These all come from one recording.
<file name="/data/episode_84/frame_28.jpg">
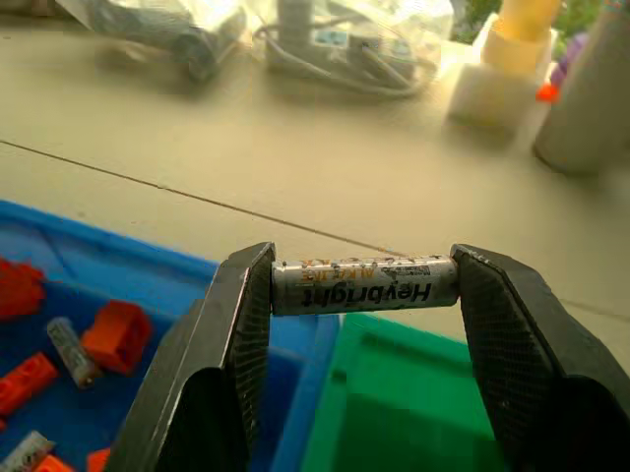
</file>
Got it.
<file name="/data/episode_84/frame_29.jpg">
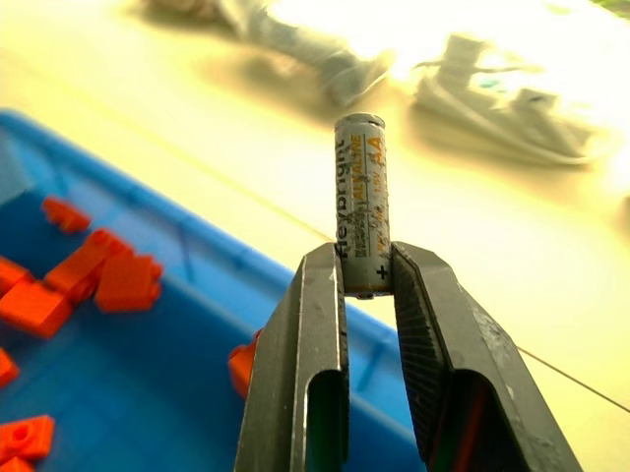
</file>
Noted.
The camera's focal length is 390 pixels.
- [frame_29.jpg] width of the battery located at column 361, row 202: 1.3 centimetres.
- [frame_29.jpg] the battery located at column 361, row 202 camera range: 9.7 centimetres.
